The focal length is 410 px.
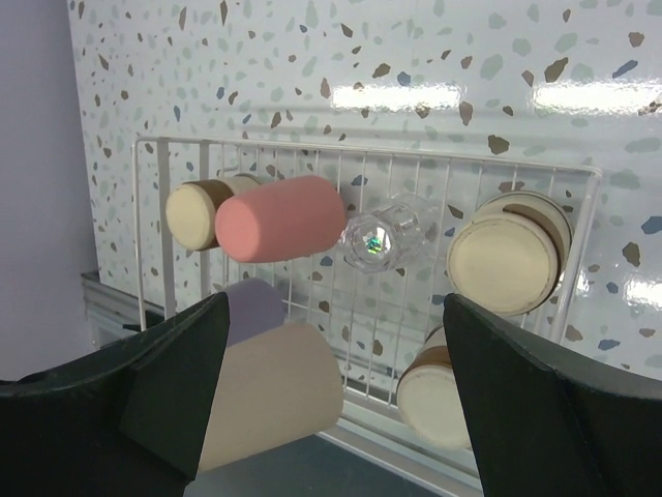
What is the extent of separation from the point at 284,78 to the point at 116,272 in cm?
49.1

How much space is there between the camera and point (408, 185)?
40.3cm

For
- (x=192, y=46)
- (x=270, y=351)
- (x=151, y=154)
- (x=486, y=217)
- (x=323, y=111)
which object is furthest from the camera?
(x=151, y=154)

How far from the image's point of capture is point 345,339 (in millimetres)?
481

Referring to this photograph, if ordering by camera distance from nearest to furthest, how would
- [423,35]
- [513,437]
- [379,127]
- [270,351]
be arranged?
1. [513,437]
2. [270,351]
3. [423,35]
4. [379,127]

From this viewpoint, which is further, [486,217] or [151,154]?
[151,154]

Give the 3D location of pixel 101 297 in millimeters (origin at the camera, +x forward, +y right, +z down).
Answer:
(760, -447, 81)

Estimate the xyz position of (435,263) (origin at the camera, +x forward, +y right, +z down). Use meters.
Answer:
(0.401, 0.095, 0.009)

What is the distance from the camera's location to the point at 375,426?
48.0 cm

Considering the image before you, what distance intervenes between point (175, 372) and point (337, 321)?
0.383 m

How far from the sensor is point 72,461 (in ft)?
0.220

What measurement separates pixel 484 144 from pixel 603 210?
10.9 centimetres

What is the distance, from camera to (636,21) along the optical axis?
287 mm

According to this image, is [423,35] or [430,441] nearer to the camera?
[430,441]

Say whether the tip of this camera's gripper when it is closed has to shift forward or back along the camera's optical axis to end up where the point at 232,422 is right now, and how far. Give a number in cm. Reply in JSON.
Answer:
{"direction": "forward", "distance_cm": 9.3}

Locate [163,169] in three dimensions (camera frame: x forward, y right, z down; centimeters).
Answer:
(43.3, -18.7, -9.1)

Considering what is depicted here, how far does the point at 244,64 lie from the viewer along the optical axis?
47.8 centimetres

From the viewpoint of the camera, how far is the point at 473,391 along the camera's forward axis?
0.384 ft

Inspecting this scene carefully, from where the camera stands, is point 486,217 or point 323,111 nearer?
point 486,217

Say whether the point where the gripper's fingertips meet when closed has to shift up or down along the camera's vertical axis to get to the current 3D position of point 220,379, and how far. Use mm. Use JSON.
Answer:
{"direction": "down", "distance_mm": 59}

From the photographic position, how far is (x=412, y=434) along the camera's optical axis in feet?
1.494

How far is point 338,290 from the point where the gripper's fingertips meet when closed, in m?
0.324

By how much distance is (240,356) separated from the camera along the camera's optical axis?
0.888 feet

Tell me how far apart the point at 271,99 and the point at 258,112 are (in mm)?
25

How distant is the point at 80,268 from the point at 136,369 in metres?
0.826

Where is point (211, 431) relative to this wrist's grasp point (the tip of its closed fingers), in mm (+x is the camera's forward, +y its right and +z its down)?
(85, -73, 84)

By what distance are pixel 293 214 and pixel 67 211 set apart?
606mm
